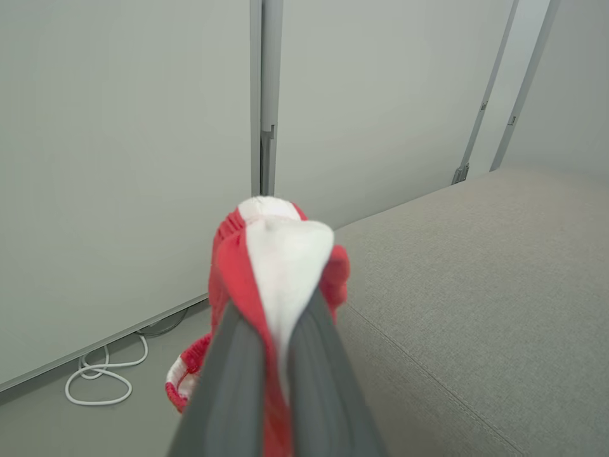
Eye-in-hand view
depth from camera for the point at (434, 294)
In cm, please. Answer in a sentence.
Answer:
The range from the camera to the point at (434, 294) is 46.3 centimetres.
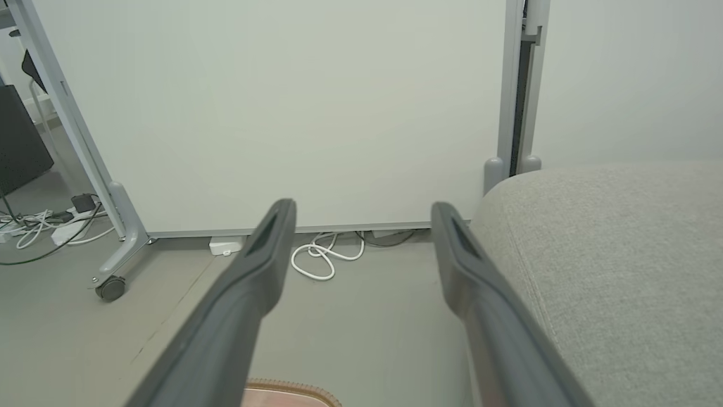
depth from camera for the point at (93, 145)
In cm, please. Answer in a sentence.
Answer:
The range from the camera to the point at (93, 145) is 84.0 centimetres.
